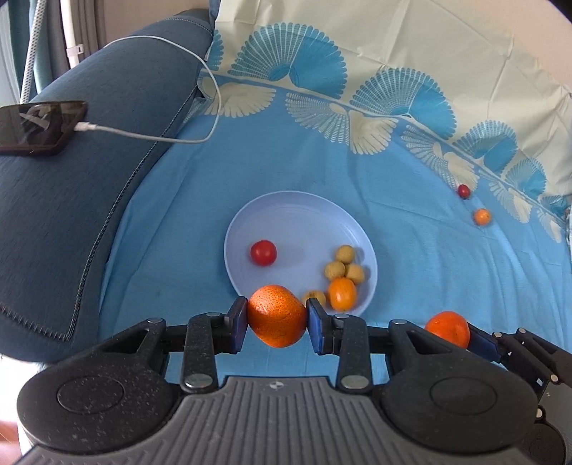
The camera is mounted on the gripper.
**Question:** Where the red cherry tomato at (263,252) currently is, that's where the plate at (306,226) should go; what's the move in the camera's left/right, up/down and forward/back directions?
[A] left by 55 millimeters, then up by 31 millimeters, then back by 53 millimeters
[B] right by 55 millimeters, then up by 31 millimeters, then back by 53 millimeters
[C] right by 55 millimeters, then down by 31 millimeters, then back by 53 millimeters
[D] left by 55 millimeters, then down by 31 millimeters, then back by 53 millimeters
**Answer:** [D]

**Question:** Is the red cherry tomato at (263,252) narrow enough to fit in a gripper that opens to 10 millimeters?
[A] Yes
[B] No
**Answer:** [B]

